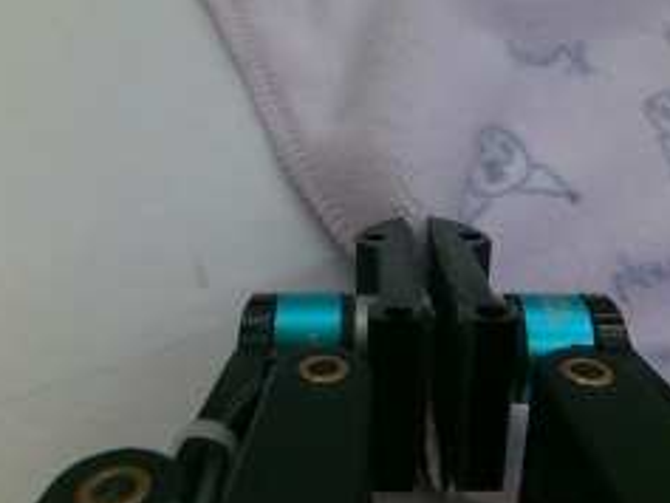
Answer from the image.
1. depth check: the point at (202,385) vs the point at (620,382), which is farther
point at (202,385)
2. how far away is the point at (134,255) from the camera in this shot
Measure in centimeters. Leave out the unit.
12.3
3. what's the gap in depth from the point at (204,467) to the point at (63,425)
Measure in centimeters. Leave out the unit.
4.4
